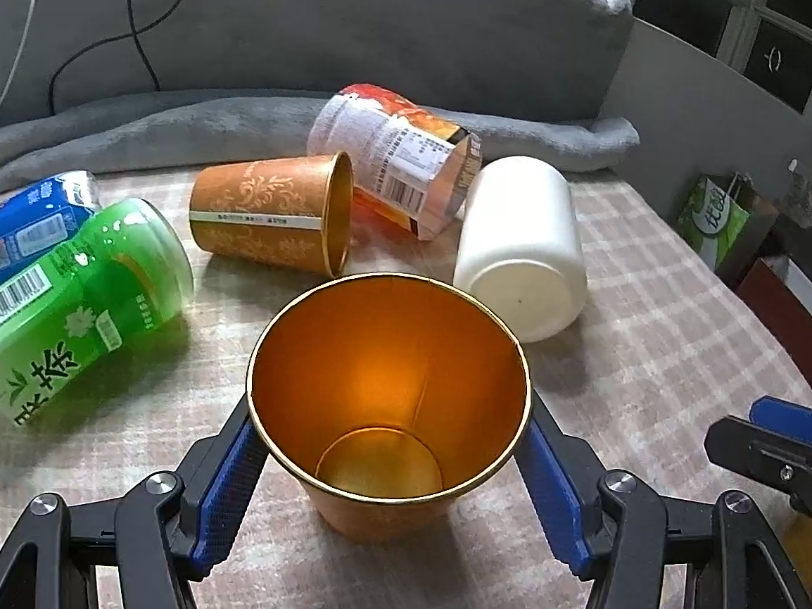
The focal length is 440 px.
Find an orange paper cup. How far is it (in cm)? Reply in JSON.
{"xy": [272, 211], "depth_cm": 21.5}
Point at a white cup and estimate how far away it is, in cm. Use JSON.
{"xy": [518, 262], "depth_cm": 19.7}
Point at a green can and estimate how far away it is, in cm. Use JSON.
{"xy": [108, 284], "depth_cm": 16.1}
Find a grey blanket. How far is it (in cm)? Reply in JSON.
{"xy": [190, 126], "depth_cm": 31.0}
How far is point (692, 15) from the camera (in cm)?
111.6
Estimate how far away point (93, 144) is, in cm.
28.9
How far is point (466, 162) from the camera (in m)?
0.262
